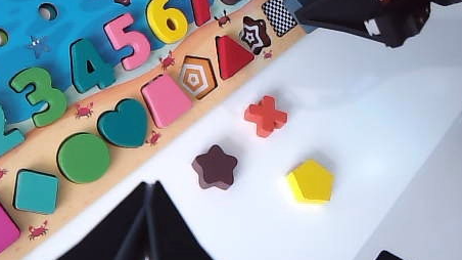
Prompt: the yellow pentagon at (311, 179), width
[A] 16.1 centimetres [B] 3.6 centimetres [C] 7.6 centimetres
Response: B

Prompt: 5 centimetres: is the brown star block at (213, 166) wider than that?
[A] No [B] Yes
Response: A

